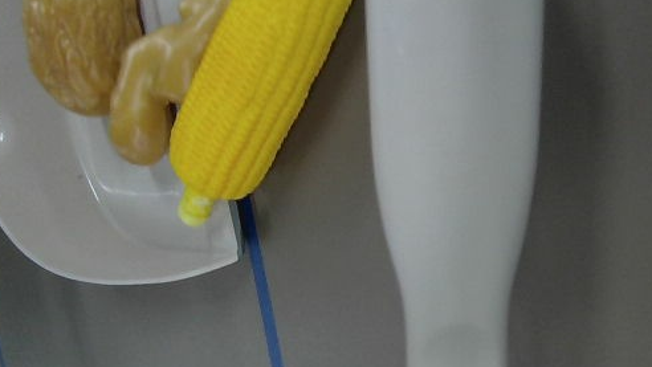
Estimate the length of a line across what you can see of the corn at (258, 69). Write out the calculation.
True size ≈ 5.0 cm
Edges: (208, 45), (307, 93)
Size in the image = sqrt((307 - 208)^2 + (93 - 45)^2) = 110 px
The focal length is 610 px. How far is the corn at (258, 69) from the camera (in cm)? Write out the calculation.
Distance from the camera = focal length * true size / size in the image = 610 * 5.0 / 110 = 27.7 cm
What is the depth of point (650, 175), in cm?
22.8
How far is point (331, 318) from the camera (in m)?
0.336
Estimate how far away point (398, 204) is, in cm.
12.7
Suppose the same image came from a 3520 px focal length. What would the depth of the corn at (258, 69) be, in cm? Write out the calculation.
Distance from the camera = focal length * true size / size in the image = 3520 * 5.0 / 110 = 160.0 cm
